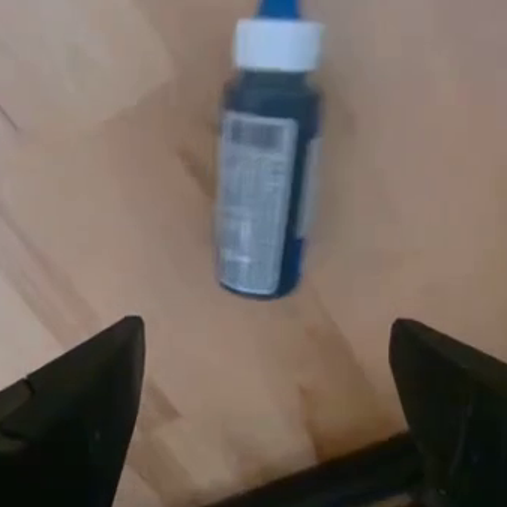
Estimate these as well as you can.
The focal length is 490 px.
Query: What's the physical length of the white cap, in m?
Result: 0.025 meters.
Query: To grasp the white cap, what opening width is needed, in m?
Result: 0.013 meters.
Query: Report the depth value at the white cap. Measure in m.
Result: 0.137 meters.
